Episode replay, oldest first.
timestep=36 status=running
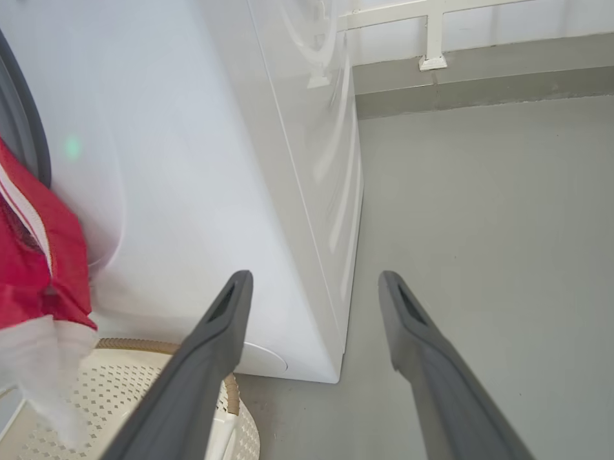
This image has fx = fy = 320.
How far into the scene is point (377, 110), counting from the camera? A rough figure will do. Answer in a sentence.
That's 98 centimeters.
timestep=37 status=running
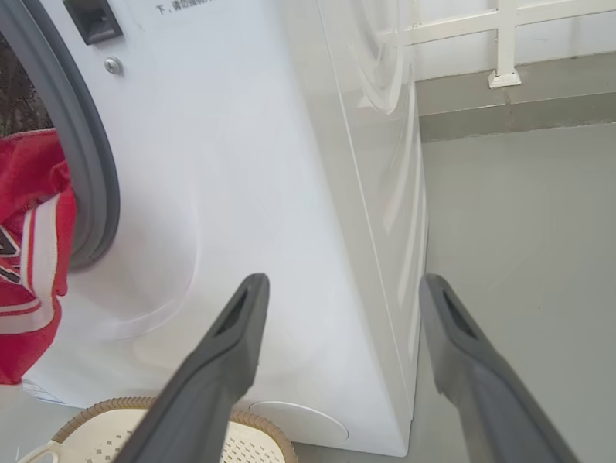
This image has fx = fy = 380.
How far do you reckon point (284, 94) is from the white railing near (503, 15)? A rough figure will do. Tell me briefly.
102 centimeters
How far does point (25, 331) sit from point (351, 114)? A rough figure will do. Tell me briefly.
Approximately 27 centimeters.
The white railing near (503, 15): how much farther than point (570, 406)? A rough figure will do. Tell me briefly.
by 51 centimeters
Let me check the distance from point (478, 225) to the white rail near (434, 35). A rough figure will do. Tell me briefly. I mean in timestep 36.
approx 67 centimeters
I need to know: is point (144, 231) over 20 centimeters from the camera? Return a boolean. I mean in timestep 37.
True
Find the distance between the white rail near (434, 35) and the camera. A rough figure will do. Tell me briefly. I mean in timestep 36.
Somewhere near 95 centimeters.
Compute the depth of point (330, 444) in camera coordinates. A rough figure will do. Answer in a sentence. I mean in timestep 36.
It's roughly 37 centimeters from the lens.
